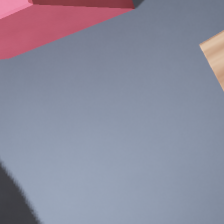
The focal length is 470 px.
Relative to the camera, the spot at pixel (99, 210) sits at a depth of 18 cm.
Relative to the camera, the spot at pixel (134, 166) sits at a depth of 17 cm.
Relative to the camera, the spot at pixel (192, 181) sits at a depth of 16 cm.
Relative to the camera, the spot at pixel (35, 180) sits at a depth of 19 cm.
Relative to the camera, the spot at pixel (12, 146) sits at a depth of 19 cm.
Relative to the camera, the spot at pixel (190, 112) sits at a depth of 15 cm.
